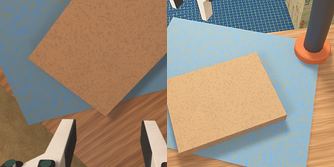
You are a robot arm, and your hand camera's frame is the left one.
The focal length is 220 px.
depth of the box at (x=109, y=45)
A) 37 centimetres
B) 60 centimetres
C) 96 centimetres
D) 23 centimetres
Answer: A
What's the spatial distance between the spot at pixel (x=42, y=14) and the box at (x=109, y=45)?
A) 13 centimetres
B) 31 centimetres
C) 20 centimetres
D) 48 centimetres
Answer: A
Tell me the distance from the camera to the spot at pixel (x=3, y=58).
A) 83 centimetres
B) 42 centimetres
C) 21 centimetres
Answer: B
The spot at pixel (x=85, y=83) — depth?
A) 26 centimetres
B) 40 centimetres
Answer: B
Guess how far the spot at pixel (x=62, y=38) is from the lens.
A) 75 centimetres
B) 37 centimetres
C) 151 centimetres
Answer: B
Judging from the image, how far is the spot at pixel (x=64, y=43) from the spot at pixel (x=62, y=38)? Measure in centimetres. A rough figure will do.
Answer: 1 centimetre.
